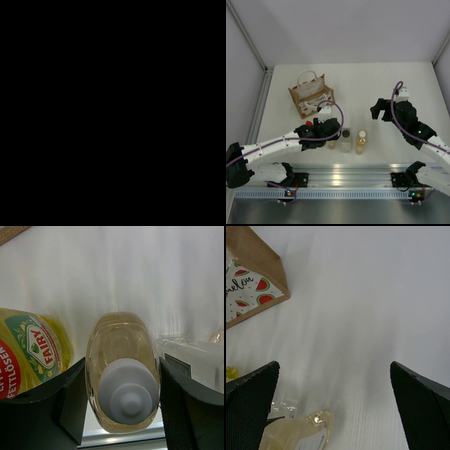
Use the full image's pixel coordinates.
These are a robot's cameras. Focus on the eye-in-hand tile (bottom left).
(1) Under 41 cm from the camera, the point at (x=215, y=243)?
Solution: Yep.
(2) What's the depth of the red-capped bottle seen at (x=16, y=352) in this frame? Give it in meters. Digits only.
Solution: 0.120
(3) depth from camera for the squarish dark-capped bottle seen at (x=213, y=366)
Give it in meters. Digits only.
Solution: 0.119
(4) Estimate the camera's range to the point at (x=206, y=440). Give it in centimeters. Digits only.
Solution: 6.0
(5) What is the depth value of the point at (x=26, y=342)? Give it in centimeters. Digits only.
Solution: 15.2
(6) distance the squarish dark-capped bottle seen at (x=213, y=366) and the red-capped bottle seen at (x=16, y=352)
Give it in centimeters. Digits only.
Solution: 13.1
